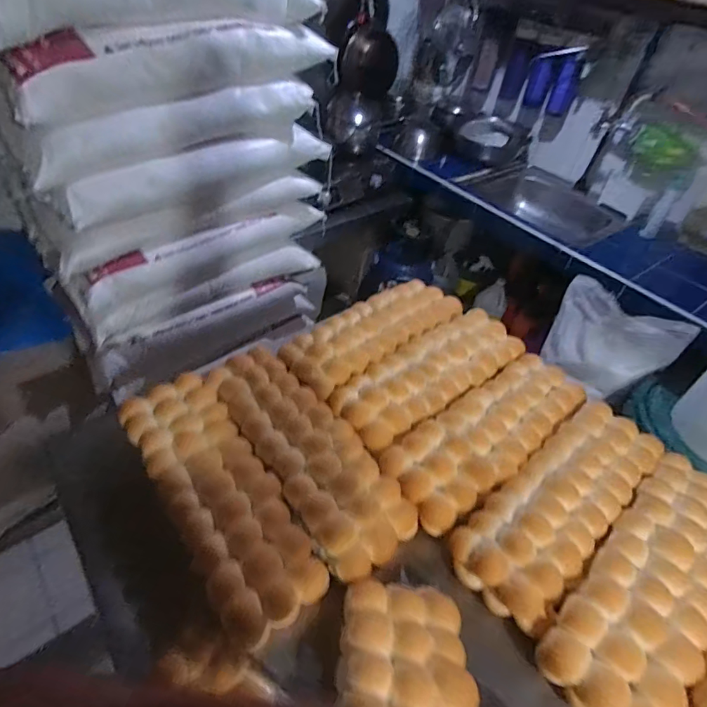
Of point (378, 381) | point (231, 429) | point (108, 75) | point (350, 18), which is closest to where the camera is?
point (231, 429)

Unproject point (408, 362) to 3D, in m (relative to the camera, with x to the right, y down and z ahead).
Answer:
(0.098, 0.018, 0.812)

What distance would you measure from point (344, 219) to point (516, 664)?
1.82 m

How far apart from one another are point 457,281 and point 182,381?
178.0 cm

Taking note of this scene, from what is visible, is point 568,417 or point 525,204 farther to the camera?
point 525,204

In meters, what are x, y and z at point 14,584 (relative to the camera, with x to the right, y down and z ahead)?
(-1.030, 0.704, 1.260)

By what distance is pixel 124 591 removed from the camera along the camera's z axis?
55.1 centimetres

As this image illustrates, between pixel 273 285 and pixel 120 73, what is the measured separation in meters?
0.72

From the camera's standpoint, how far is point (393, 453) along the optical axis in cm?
68.4

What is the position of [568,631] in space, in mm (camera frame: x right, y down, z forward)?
(260, 338, 545)

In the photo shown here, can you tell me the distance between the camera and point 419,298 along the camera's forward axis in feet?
3.13

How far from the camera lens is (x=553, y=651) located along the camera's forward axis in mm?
543

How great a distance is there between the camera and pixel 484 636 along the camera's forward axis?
64.7 centimetres

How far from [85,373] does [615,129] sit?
219.6 centimetres

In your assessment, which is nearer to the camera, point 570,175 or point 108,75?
point 108,75

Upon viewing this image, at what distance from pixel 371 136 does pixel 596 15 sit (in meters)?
0.93

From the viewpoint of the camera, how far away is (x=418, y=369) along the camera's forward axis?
31.73 inches

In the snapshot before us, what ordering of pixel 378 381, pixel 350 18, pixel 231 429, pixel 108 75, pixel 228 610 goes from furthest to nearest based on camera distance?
pixel 350 18 > pixel 108 75 > pixel 378 381 > pixel 231 429 > pixel 228 610

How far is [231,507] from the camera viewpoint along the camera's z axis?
57.9 centimetres

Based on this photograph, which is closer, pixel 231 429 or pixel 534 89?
pixel 231 429

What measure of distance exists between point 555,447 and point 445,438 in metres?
0.18

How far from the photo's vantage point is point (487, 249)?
2.13 m

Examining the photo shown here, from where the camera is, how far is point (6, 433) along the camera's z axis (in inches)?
45.90
